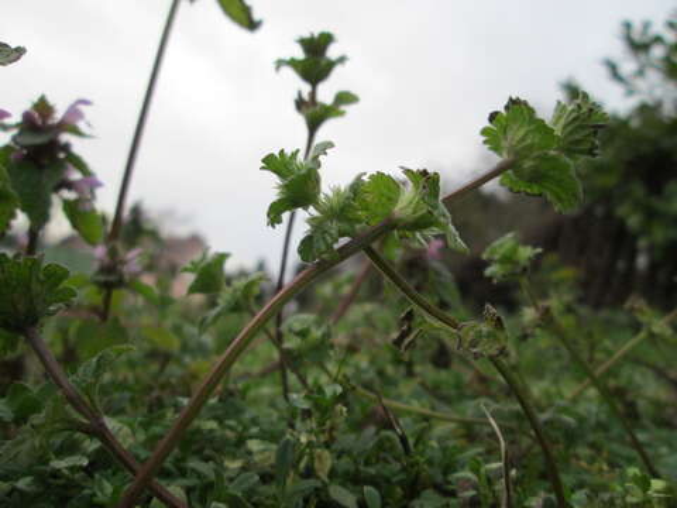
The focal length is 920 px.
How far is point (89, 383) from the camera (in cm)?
17.9
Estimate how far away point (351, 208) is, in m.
0.183
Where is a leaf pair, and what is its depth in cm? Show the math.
Location: (357, 203)
Endpoints: (278, 192), (450, 218)
Apparent size = sqrt((450 - 278)^2 + (218 - 192)^2) = 174 px
Actual size ≈ 3.4 cm
Depth = focal length * actual size / apparent size = 920 * 3.4 / 174 = 18.0 cm
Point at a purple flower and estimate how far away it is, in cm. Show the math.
Location: (122, 261)
Endpoints: (95, 253), (143, 270)
Apparent size = sqrt((143 - 95)^2 + (270 - 253)^2) = 51 px
Actual size ≈ 1.5 cm
Depth = focal length * actual size / apparent size = 920 * 1.5 / 51 = 27.1 cm
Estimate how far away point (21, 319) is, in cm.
18.2
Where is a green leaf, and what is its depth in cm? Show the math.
Location: (332, 222)
Endpoints: (305, 261), (360, 175)
Apparent size = sqrt((360 - 305)^2 + (261 - 175)^2) = 102 px
Actual size ≈ 2.0 cm
Depth = focal length * actual size / apparent size = 920 * 2.0 / 102 = 18.0 cm
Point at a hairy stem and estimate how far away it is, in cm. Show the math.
Location: (284, 274)
Endpoints: (284, 395), (309, 130)
Apparent size = sqrt((309 - 284)^2 + (395 - 130)^2) = 266 px
Actual size ≈ 7.1 cm
Depth = focal length * actual size / apparent size = 920 * 7.1 / 266 = 24.6 cm
